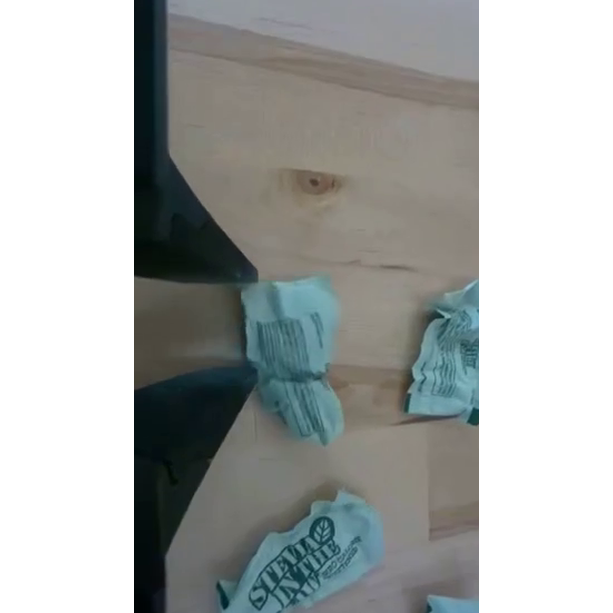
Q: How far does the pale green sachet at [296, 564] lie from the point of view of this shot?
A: 4.4 in
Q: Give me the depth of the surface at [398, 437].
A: 5.1 in
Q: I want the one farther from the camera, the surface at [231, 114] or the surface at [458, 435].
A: the surface at [458, 435]
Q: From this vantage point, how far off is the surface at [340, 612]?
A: 4.8 in
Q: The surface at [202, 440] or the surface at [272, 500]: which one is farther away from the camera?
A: the surface at [272, 500]
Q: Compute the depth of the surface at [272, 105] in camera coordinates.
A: 4.5 in
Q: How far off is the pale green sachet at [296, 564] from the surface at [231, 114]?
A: 5.6 in
